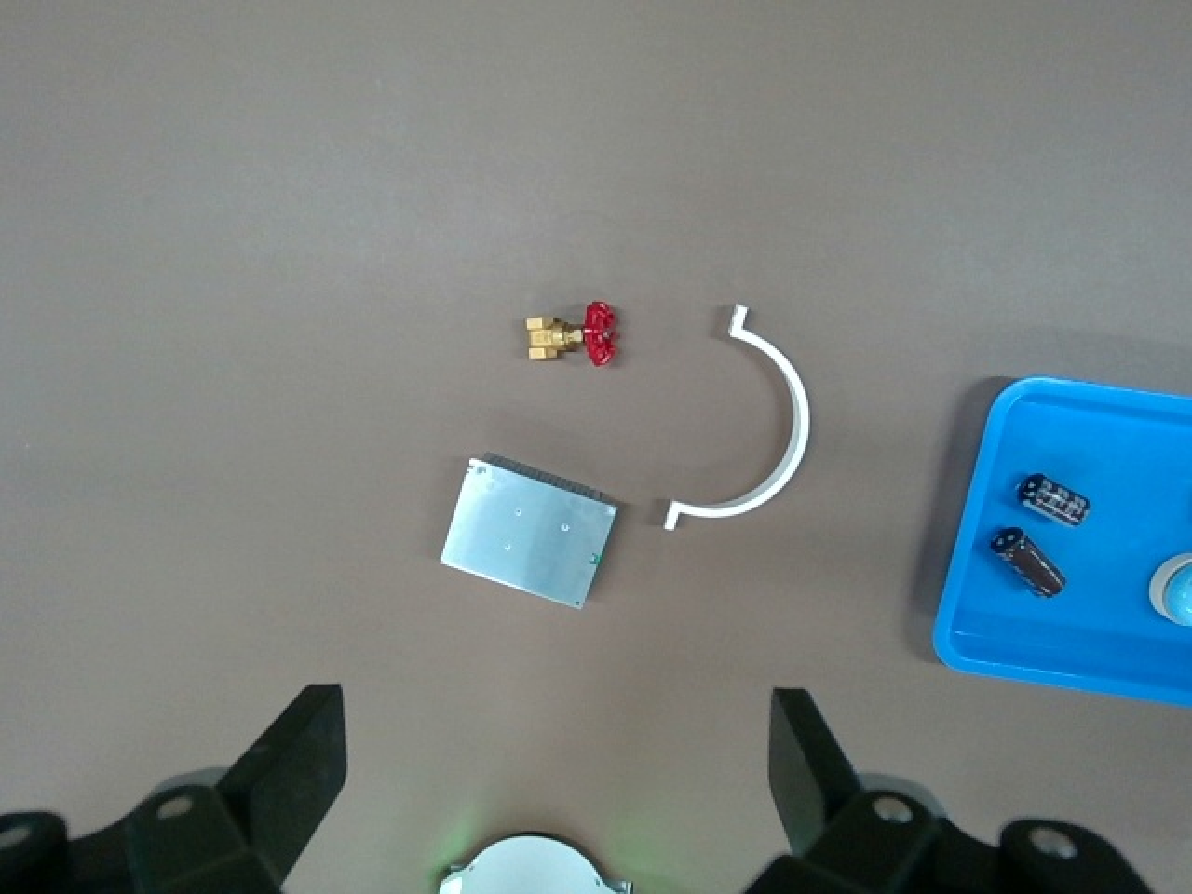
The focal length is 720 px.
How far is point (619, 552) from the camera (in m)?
0.65
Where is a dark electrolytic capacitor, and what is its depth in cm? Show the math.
Position in the image: (1012, 544)
Endpoints: (999, 531), (1057, 592)
Span in pixels = √((1057 − 999)² + (592 − 531)²) = 84 px
Actual span ≈ 7.0 cm
Distance from the camera = focal length × actual span ÷ span in pixels = 720 × 7.0 ÷ 84 = 60.0 cm
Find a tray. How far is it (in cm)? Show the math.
Position in the image: (1114, 446)
Endpoints: (1060, 684), (1105, 386)
Span in pixels = √((1105 − 1060)² + (684 − 386)²) = 301 px
Actual span ≈ 26.2 cm
Distance from the camera = focal length × actual span ÷ span in pixels = 720 × 26.2 ÷ 301 = 62.7 cm
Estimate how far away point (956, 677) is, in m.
0.66
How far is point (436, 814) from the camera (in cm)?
71.8
